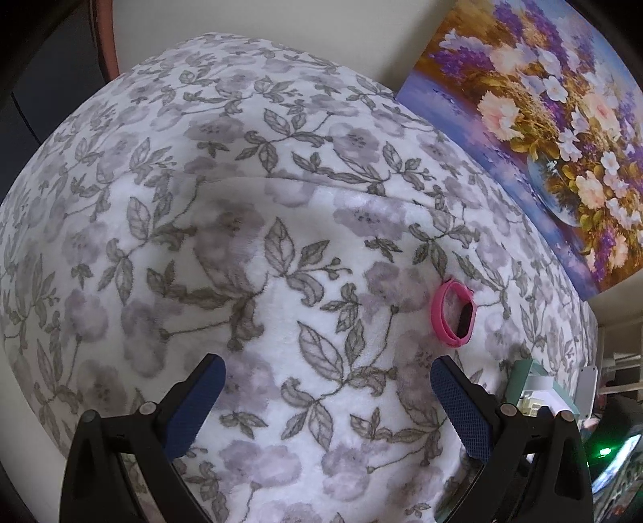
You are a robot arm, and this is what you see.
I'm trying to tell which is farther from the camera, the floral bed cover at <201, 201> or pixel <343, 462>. the floral bed cover at <201, 201>
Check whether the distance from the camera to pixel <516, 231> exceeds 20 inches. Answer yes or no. no
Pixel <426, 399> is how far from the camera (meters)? 0.20 meters
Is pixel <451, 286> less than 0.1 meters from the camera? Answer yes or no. no
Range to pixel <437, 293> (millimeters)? 226 millimeters
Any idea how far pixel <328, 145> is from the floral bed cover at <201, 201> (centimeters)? 15 centimeters
